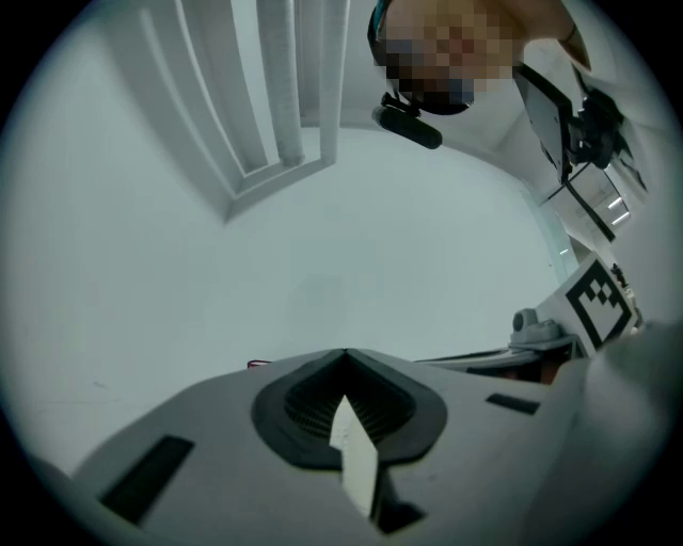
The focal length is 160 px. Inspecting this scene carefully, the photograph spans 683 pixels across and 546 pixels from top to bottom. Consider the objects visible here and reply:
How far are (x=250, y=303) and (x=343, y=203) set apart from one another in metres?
0.512

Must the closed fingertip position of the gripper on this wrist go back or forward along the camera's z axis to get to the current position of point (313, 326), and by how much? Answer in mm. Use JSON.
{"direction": "forward", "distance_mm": 382}

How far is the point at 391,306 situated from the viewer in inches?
20.92

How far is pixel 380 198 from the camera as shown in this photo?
645 millimetres

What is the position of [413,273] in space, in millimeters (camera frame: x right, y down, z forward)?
(265, -1, 568)

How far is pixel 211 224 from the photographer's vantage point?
1.588 ft

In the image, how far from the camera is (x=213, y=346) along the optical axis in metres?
0.438

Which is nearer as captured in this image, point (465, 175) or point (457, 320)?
point (457, 320)

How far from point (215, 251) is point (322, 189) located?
0.498 m

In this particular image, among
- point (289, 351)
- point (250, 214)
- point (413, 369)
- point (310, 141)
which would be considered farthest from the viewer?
point (310, 141)

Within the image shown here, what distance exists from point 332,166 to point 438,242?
587 mm

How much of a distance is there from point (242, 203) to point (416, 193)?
781 millimetres

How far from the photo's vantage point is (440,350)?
50.0cm

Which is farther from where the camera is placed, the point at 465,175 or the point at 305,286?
the point at 465,175

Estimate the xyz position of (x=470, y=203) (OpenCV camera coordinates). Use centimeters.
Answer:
(70.2, -38.9, 70.6)

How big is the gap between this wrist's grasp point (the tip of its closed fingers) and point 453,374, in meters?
0.067

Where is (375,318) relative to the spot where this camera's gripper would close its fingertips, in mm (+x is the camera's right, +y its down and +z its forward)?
(101, 94, 406)

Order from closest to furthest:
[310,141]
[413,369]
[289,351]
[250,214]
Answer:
[413,369] < [289,351] < [250,214] < [310,141]

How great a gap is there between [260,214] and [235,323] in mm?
418

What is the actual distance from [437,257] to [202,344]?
36.93 inches

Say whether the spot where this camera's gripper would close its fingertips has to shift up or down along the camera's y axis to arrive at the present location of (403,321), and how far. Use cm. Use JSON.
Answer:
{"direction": "down", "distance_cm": 11.1}

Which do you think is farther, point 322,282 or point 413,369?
point 322,282

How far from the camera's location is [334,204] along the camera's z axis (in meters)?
0.618

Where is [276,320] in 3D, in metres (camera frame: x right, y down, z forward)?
(-0.208, 0.150, 0.486)

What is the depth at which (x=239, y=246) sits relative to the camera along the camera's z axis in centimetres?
53.8

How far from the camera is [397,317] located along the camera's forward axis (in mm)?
524

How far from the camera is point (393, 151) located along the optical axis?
2.468 feet
